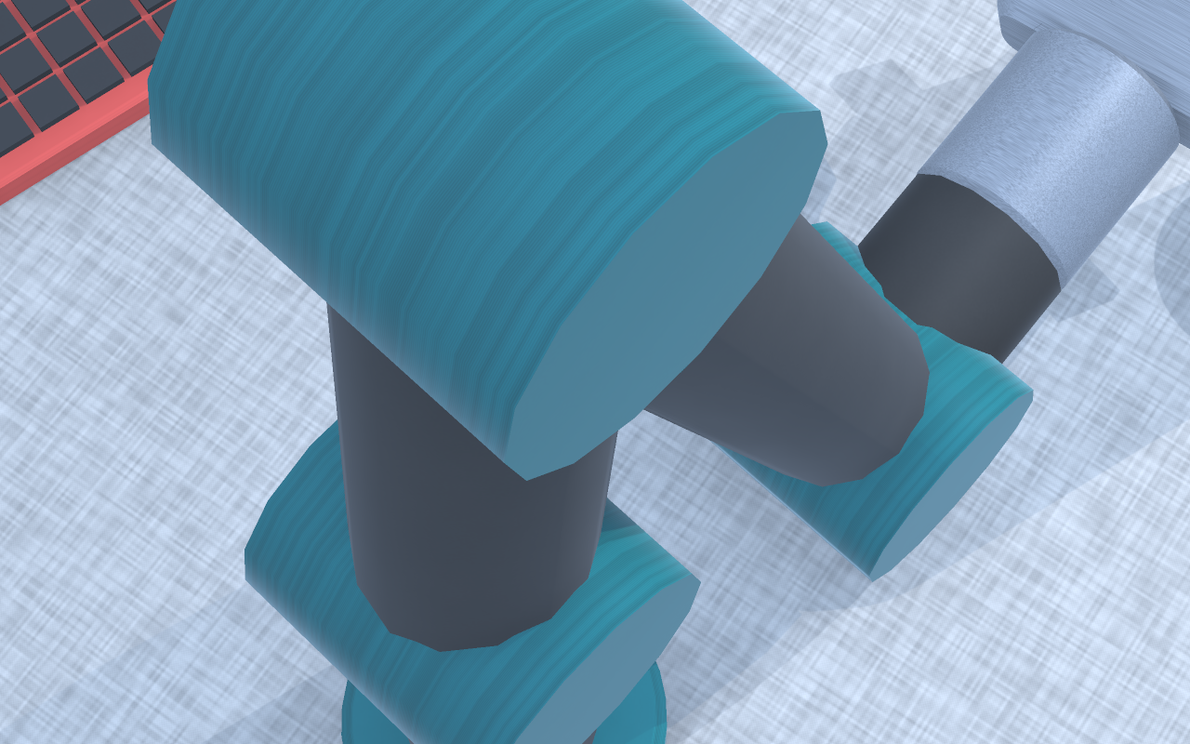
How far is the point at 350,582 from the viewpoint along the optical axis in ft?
1.704

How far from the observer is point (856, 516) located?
2.151ft

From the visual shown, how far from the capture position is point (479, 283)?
13.04 inches

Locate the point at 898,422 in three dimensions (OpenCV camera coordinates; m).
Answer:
(0.087, 0.014, 0.623)

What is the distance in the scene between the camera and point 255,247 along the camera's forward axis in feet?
2.570

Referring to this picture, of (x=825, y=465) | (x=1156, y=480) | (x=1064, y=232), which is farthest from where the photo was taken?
(x=1156, y=480)

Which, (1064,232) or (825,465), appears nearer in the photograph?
(825,465)

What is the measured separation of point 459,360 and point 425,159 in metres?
0.031

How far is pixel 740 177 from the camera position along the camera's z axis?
0.344m

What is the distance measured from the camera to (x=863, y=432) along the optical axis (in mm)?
593

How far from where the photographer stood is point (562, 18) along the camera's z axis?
0.337 meters

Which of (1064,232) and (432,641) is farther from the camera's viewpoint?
(1064,232)

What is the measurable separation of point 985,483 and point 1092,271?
0.091m

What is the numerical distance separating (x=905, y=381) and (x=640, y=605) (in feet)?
0.454

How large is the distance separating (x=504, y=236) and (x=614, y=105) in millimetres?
26

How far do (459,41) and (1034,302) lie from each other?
382mm

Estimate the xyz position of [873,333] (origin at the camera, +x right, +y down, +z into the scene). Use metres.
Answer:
(0.072, -0.010, 0.561)

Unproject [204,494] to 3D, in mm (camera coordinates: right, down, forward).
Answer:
(-134, 42, 748)

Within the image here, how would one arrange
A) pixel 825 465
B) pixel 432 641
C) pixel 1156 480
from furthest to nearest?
pixel 1156 480
pixel 825 465
pixel 432 641

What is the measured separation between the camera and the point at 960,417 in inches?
25.46

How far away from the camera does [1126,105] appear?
2.236ft

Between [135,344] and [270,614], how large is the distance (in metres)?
0.112

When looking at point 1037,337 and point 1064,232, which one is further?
point 1037,337
